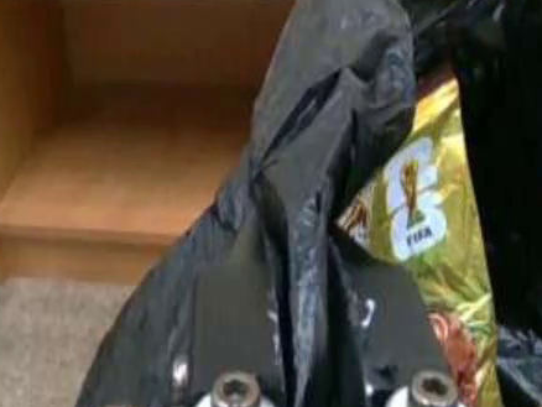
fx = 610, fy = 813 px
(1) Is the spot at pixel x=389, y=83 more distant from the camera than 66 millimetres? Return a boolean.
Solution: true
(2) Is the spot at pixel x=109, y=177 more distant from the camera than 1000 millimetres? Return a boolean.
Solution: false
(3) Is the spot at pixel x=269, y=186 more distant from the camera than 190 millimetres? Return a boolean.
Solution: false
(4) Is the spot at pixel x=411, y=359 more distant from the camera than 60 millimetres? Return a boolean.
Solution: true
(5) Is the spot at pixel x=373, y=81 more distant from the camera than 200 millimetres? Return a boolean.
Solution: false
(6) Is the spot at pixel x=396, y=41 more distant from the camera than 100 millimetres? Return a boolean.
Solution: true
